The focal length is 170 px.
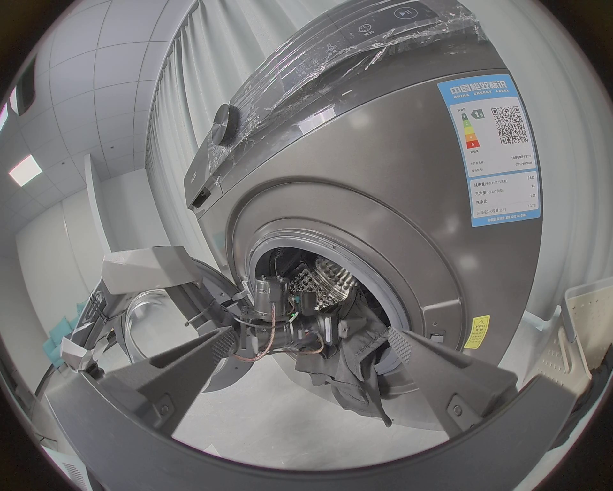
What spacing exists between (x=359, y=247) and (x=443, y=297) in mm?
104

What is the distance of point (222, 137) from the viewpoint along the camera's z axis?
178 mm

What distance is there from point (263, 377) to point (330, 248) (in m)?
0.798

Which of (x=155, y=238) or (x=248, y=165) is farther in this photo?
(x=155, y=238)

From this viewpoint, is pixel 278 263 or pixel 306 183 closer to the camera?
pixel 306 183

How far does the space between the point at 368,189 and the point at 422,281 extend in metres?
0.106

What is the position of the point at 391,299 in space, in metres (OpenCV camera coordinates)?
(0.095, 0.061, 0.170)

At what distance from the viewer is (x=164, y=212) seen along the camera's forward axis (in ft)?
7.944

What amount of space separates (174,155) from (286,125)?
1.953 m

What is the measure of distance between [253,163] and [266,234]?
108 millimetres

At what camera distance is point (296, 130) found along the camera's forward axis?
0.468 ft

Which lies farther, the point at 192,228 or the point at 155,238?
the point at 155,238

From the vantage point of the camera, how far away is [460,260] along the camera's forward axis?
0.111 meters

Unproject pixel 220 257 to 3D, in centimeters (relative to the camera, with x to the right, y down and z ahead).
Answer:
(-22.0, 3.1, 39.2)

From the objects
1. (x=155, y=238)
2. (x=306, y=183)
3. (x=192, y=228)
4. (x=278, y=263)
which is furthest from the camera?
(x=155, y=238)

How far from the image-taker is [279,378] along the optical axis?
61.5 cm

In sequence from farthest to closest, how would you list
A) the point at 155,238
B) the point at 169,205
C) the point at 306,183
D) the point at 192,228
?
the point at 155,238
the point at 169,205
the point at 192,228
the point at 306,183

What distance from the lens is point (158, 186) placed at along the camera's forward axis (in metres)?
2.167

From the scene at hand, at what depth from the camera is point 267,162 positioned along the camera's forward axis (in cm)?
18.0

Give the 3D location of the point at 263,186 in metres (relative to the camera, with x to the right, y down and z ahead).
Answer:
(-0.056, -0.076, 0.204)

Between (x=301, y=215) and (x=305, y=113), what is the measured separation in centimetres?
11.2

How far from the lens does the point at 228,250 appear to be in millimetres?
350

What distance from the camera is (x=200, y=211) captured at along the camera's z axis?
36.0 cm
